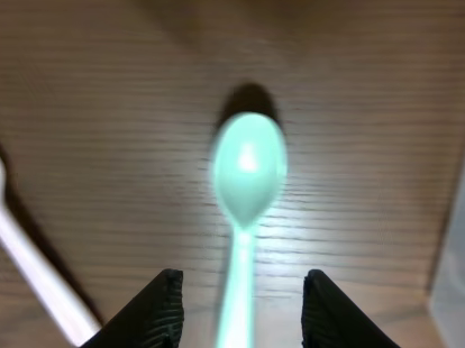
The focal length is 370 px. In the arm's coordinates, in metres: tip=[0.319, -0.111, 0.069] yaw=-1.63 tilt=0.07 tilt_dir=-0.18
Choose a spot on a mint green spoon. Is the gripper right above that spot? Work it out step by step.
Mint green spoon: pixel (249, 152)
Where the gripper would land: (231, 175)
Offset right in the picture ≈ 0.007 m
Offset up in the picture ≈ 0.011 m
Picture right, in the arm's axes = (cos(yaw), sin(yaw)) = (cos(-1.63), sin(-1.63)) = (-0.059, -0.998)
Picture up, in the arm's axes = (-sin(yaw), cos(yaw)) = (0.998, -0.059)
Move = offset right × picture right + offset up × picture up = 0.007 × (-0.059, -0.998) + 0.011 × (0.998, -0.059) = (0.011, -0.008) m
New position = tip + move = (0.319, -0.111) + (0.011, -0.008) = (0.330, -0.119) m
Length of the move = √(0.011² + (-0.008)²) = 0.014 m
Lined up (within 0.02 m)? 0.014 < 0.02, so yes
